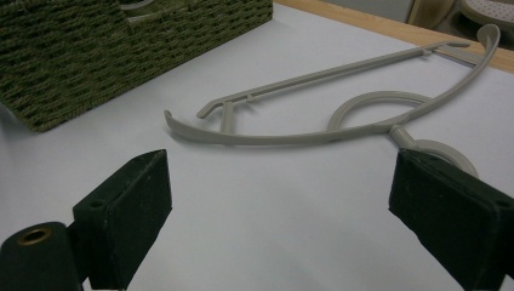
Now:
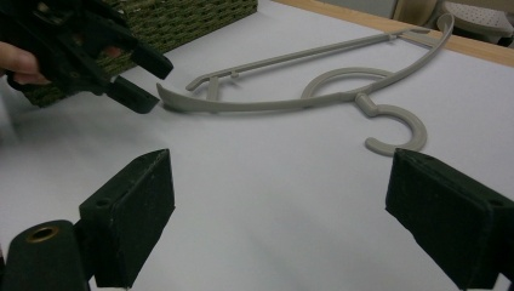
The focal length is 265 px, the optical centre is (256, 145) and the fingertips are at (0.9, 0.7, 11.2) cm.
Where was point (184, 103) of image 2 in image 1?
[196, 135]
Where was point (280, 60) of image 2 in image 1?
[302, 80]
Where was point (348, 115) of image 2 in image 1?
[382, 151]
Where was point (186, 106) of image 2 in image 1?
[197, 137]
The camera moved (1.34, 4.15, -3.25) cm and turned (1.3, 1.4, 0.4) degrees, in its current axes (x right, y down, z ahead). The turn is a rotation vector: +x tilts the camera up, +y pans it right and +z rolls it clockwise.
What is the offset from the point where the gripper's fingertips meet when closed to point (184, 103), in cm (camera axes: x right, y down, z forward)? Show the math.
Same point in image 1: (196, 135)
Lens distortion: small
Corrected for the turn = (196, 135) rotated by (-1.3, -1.4, -0.4) degrees = (189, 141)
Disparity in y = 141 - 103 = 38 px
Pixels from centre = 141 - 145 = -4 px
Depth = (focal length * move down - pixels from centre * move ahead) / disparity = (265 * 4.15 - (-4) * (-3.25)) / 38 = (1099.75 - 13) / 38 = 1086.75 / 38 = 28.6 cm
Right of the camera = (x - centre x) * depth / focal length = (184 - 256) * 28.6 / 265 = -7.8 cm
Down from the camera = (y - centre y) * depth / focal length = (103 - 145) * 28.6 / 265 = -4.5 cm
Offset = (right, down, depth) - fingertips = (-7.8, -4.5, 28.6) - (0.9, 0.7, 11.2) = (-8.7, -5.2, 17.4) cm
Between the fingers? no
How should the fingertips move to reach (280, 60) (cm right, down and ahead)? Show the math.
Same point in image 1: (302, 80)
Lens distortion: small
Corrected for the turn = (302, 80) rotated by (-1.3, -1.4, -0.4) degrees = (295, 86)
Disparity in y = 86 - 60 = 26 px
Pixels from centre = 86 - 145 = -59 px
Depth = (focal length * move down - pixels from centre * move ahead) / disparity = (265 * 4.15 - (-59) * (-3.25)) / 26 = (1099.75 - 191.75) / 26 = 908 / 26 = 34.9 cm
Right of the camera = (x - centre x) * depth / focal length = (280 - 256) * 34.9 / 265 = 3.2 cm
Down from the camera = (y - centre y) * depth / focal length = (60 - 145) * 34.9 / 265 = -11.2 cm
Offset = (right, down, depth) - fingertips = (3.2, -11.2, 34.9) - (0.9, 0.7, 11.2) = (2.3, -11.9, 23.7) cm
Between the fingers? no
